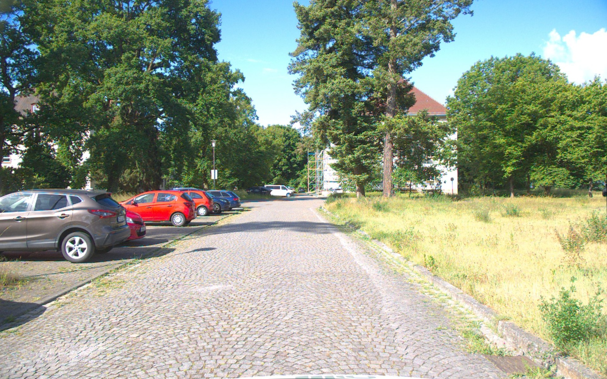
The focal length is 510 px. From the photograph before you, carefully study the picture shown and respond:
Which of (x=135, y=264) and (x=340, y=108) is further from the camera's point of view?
(x=340, y=108)

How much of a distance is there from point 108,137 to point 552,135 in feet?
137

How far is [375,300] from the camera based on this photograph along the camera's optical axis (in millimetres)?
7234

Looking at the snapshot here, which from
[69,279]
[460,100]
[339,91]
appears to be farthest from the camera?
[460,100]

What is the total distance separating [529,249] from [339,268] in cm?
500

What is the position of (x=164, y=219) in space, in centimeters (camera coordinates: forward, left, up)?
(2180, 614, -133)

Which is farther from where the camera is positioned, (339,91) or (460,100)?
(460,100)

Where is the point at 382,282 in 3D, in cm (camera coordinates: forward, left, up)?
(868, -126, -156)

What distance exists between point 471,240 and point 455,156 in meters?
55.1

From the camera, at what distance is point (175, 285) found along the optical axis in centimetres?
858

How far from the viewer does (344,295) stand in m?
7.54

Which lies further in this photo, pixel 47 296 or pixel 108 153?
pixel 108 153

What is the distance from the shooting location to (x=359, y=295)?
7.50 m

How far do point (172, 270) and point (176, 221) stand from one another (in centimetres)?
1202

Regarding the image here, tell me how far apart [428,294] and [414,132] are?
3238 centimetres

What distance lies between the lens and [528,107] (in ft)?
155

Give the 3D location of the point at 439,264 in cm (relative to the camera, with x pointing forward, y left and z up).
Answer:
(955, -245, -140)

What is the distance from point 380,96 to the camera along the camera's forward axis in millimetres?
46949

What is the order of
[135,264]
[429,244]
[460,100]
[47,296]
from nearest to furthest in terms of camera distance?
[47,296], [135,264], [429,244], [460,100]

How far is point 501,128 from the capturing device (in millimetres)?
50399

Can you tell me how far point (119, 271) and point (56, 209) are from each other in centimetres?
216

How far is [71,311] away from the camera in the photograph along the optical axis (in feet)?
23.0

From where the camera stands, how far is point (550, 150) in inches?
1908
